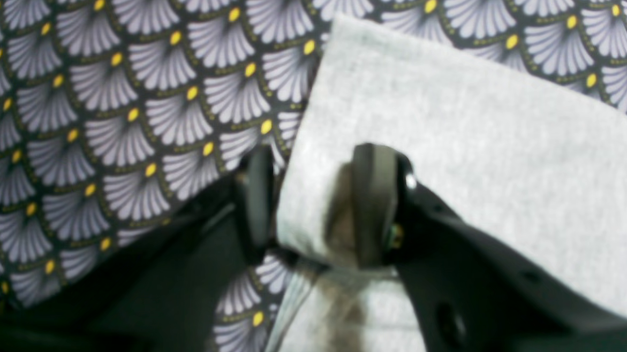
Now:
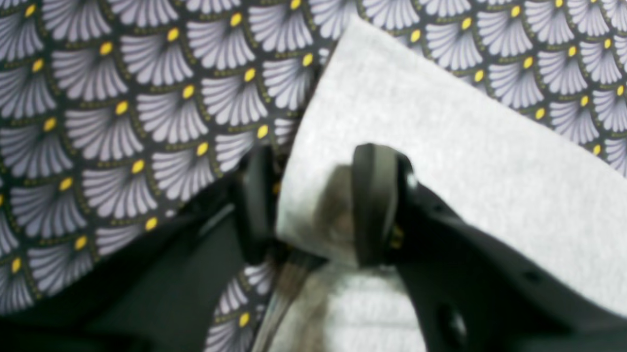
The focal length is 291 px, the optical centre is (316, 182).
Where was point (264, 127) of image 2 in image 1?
[267, 121]
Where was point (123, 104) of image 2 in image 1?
[134, 111]
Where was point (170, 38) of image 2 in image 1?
[172, 41]
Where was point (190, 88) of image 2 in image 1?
[194, 89]
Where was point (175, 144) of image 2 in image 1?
[182, 146]
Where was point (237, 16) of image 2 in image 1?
[235, 11]
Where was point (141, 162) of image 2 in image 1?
[153, 165]
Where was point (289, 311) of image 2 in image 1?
[300, 311]
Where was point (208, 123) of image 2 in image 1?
[212, 123]
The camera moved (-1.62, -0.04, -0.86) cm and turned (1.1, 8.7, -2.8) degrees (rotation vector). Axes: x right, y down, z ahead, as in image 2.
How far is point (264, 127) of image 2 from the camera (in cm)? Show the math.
In image 1: (267, 121)
Lens distortion: small
Without the rotation = (267, 121) rotated by (-1.1, -8.7, 2.8) degrees = (223, 121)
Disparity in x = 223 - 264 = -41 px
Pixels from centre = 223 - 316 = -93 px
Depth = (focal length * move right - pixels from centre * move ahead) / disparity = (291 * (-1.62) - (-93) * (-0.86)) / (-41) = (-471.42 - 79.98) / (-41) = -551.4 / (-41) = 13.4 cm
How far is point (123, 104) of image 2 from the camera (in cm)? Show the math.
In image 1: (134, 111)
Lens distortion: small
Without the rotation = (134, 111) rotated by (-1.1, -8.7, 2.8) degrees = (71, 98)
Disparity in x = 71 - 123 = -52 px
Pixels from centre = 71 - 316 = -245 px
Depth = (focal length * move right - pixels from centre * move ahead) / disparity = (291 * (-1.62) - (-245) * (-0.86)) / (-52) = (-471.42 - 210.7) / (-52) = -682.12 / (-52) = 13.1 cm
